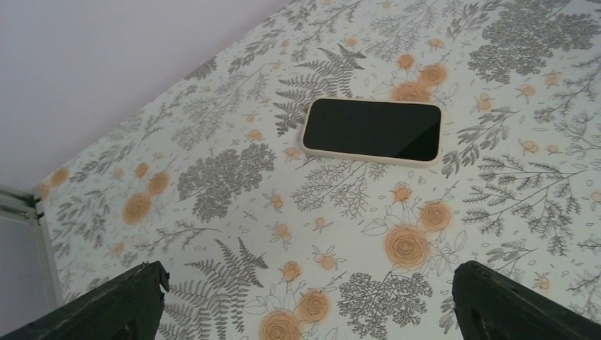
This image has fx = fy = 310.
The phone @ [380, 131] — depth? roughly 33.7 centimetres
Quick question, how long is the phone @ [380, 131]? roughly 15.0 centimetres
